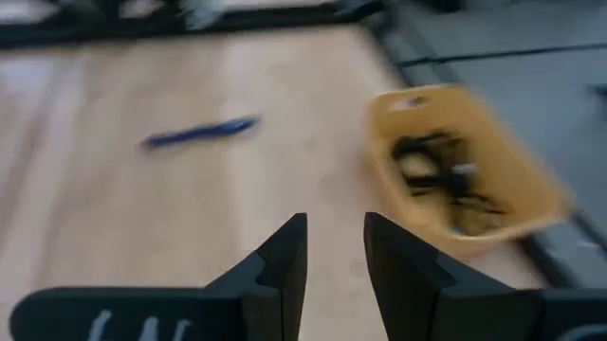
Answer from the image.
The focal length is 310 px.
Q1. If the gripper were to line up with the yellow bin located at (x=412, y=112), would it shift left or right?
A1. right

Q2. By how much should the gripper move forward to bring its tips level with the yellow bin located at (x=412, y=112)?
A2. 30.4 centimeters

